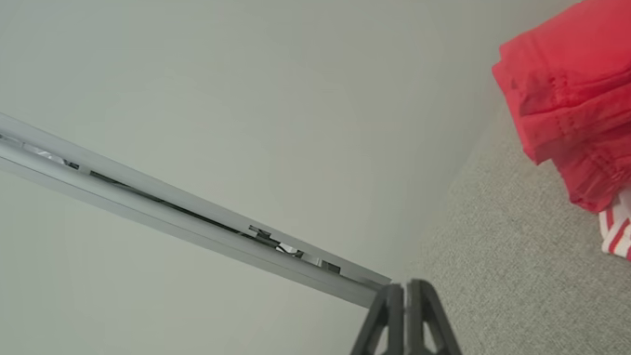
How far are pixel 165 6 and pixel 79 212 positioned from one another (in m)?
0.320

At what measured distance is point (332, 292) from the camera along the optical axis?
2.596 feet

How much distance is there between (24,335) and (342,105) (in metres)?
0.633

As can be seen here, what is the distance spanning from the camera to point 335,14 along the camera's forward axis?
0.663 meters

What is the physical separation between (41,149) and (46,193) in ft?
0.208

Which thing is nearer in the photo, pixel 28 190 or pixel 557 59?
pixel 557 59

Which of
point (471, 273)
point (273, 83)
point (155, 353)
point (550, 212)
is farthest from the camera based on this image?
point (155, 353)

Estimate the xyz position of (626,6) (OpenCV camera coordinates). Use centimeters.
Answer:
(15.4, -8.7, 21.8)

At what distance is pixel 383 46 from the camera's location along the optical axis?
673 mm

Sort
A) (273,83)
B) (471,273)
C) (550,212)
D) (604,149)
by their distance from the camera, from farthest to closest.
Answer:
(273,83) > (471,273) > (550,212) > (604,149)

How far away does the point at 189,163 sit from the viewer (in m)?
0.727

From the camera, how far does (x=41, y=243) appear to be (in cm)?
75.4

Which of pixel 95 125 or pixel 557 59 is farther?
pixel 95 125

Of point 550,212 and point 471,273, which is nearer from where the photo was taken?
point 550,212

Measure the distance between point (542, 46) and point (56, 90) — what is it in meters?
0.654

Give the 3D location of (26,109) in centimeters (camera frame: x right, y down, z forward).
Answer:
(-38.2, -8.6, 70.8)

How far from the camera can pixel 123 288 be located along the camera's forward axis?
2.545 feet

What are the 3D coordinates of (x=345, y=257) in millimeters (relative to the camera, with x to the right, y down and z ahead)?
(49, 136, 776)

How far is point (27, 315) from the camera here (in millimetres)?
784

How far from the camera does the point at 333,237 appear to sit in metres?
0.762

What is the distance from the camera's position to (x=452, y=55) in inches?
26.53

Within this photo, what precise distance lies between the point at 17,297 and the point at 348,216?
53.1 cm

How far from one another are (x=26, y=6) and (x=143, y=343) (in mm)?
510
